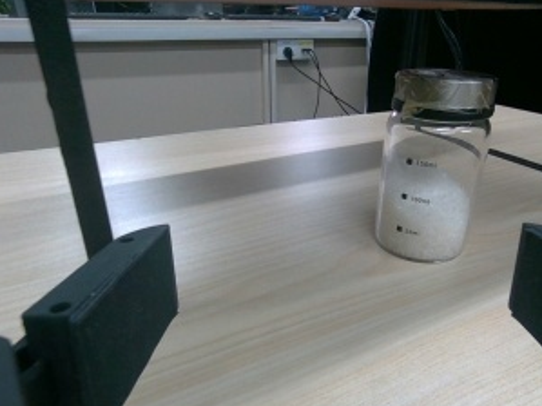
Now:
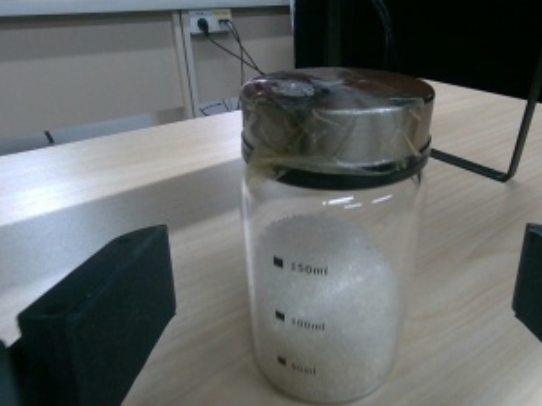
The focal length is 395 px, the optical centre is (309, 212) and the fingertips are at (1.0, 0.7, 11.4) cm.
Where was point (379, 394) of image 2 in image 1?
[453, 261]
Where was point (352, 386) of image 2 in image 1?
[438, 250]
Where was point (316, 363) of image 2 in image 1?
[420, 228]
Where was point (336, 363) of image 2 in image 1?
[431, 230]
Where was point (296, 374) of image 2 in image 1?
[407, 237]
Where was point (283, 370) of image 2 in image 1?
[399, 236]
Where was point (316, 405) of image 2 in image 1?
[414, 261]
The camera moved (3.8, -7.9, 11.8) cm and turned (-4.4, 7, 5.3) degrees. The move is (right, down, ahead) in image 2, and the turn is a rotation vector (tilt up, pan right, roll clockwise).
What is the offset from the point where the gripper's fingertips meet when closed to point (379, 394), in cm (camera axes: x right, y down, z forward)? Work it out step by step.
Match in image 1: (453, 261)
Lens distortion: small
With the camera's turn undone = (453, 261) rotated by (4.4, -7, -5.3) degrees = (402, 218)
Disparity in y = 218 - 394 = -176 px
Pixels from centre = 218 - 212 = 6 px
Depth = (focal length * move down - pixels from centre * move ahead) / disparity = (395 * (-7.9) - 6 * 11.8) / (-176) = (-3120.5 - 70.8) / (-176) = -3191.3 / (-176) = 18.1 cm
Right of the camera = (x - centre x) * depth / focal length = (379 - 309) * 18.1 / 395 = 3.2 cm
Down from the camera = (y - centre y) * depth / focal length = (394 - 212) * 18.1 / 395 = 8.3 cm
From the fingertips = (right, down, depth) - fingertips = (3.2, 8.3, 18.1) - (1.0, 0.7, 11.4) = (2.2, 7.6, 6.7) cm
Would the fingertips close on that exact spot? no
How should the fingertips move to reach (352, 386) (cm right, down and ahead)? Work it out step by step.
Match in image 1: (438, 250)
Lens distortion: small
With the camera's turn undone = (438, 250) rotated by (4.4, -7, -5.3) degrees = (388, 209)
Disparity in y = 209 - 386 = -177 px
Pixels from centre = 209 - 212 = -3 px
Depth = (focal length * move down - pixels from centre * move ahead) / disparity = (395 * (-7.9) - (-3) * 11.8) / (-177) = (-3120.5 - (-35.4)) / (-177) = -3085.1 / (-177) = 17.4 cm
Right of the camera = (x - centre x) * depth / focal length = (352 - 309) * 17.4 / 395 = 1.9 cm
Down from the camera = (y - centre y) * depth / focal length = (386 - 212) * 17.4 / 395 = 7.7 cm
From the fingertips = (right, down, depth) - fingertips = (1.9, 7.7, 17.4) - (1.0, 0.7, 11.4) = (0.9, 7.0, 6.0) cm
Would the fingertips close on that exact spot? no
